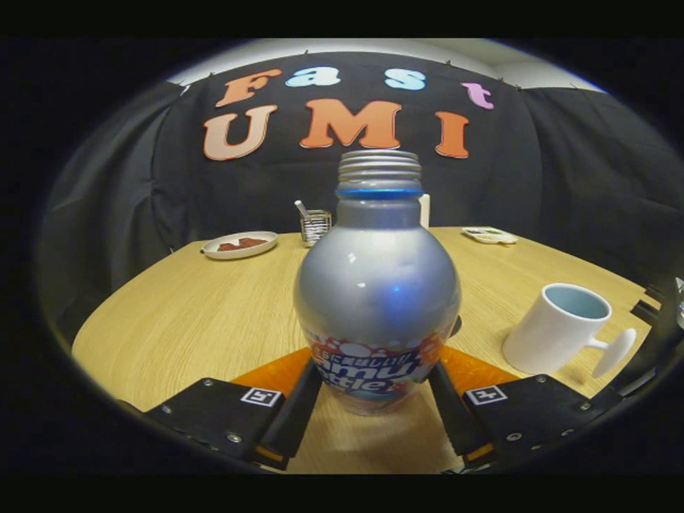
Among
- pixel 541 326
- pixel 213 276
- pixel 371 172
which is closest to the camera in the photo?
pixel 371 172

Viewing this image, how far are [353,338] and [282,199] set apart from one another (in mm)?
685

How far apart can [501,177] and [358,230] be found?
83.2 centimetres

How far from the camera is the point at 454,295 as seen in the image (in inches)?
3.17

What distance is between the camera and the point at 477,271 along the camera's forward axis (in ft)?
1.12

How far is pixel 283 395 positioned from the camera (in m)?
0.08

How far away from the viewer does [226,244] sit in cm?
55.5

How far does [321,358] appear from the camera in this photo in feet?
0.30

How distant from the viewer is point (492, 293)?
26.8 centimetres

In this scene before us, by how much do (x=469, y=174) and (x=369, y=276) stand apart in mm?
762

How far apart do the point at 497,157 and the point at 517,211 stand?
0.25m

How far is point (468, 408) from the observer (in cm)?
6.0

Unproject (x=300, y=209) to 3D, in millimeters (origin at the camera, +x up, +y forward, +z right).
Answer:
(113, 482, -90)

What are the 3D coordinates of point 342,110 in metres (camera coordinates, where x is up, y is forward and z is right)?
(0.496, 0.564, -0.013)

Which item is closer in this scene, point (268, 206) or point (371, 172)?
point (371, 172)

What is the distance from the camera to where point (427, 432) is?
0.327 ft

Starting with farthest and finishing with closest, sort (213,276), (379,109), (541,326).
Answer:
(379,109) → (213,276) → (541,326)

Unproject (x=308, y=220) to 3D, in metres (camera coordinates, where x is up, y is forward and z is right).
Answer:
(0.090, 0.504, -0.075)

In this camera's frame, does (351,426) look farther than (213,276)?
No

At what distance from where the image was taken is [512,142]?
56.4cm

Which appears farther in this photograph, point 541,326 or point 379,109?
point 379,109

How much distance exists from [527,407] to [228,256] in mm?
527

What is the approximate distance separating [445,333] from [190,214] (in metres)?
0.88
